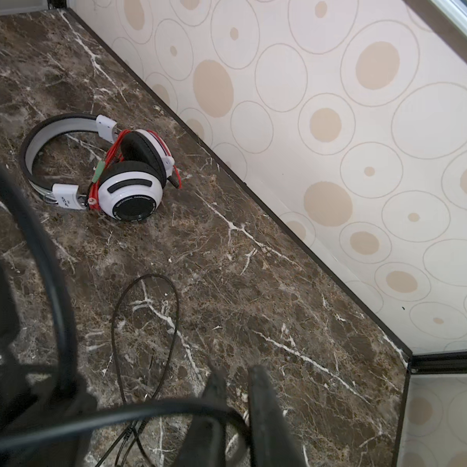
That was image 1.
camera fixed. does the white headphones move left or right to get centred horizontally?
right
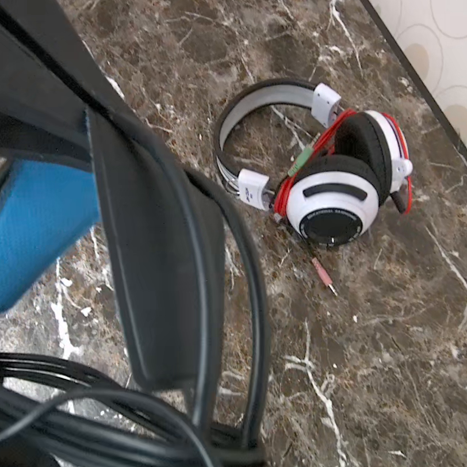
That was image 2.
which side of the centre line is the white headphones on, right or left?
right
